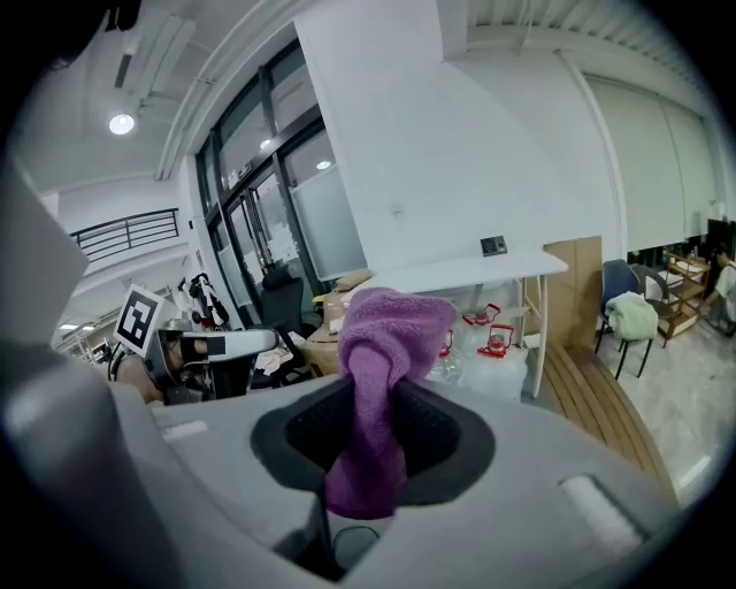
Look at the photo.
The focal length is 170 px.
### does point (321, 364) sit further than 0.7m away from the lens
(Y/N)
Y

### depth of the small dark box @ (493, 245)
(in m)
about 0.972m

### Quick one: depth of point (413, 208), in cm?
about 127.6cm

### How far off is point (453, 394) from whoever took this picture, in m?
about 0.075m

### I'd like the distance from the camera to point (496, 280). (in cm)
about 60.8cm

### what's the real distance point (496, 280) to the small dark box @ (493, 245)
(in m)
about 0.532m

